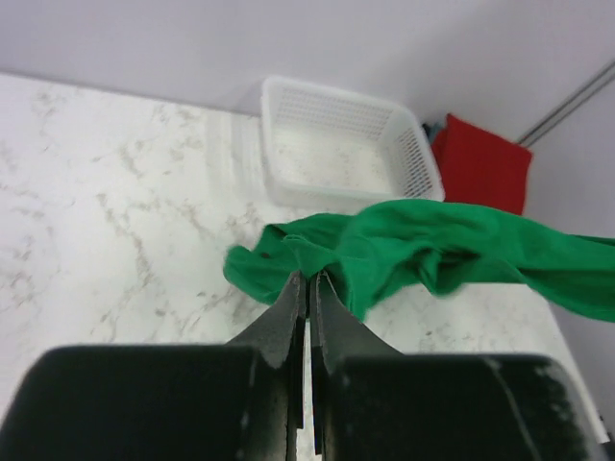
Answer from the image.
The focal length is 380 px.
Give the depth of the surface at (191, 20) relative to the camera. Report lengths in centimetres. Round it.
60 cm
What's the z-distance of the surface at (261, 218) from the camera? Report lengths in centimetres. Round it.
67 cm
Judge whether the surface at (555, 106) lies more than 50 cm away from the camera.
yes
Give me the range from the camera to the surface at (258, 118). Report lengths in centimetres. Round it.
79 cm
